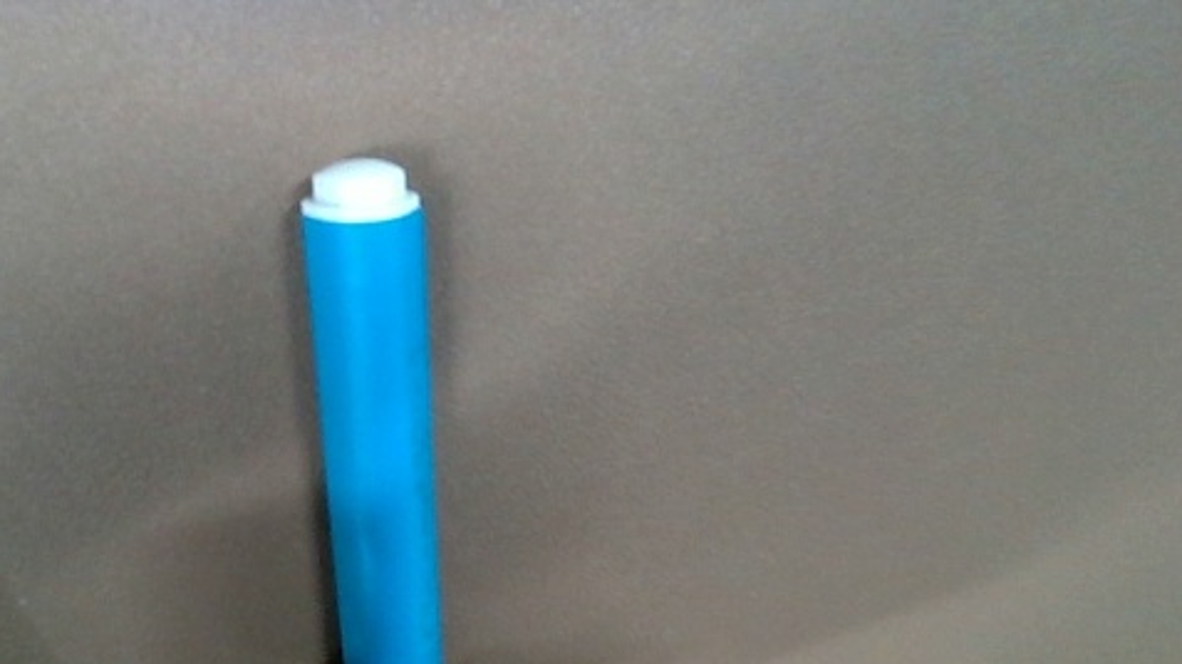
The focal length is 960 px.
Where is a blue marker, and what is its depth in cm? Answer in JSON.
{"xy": [360, 216], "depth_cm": 11.2}
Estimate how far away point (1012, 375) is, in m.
0.154
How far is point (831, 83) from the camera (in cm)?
13.3
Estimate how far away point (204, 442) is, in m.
0.137
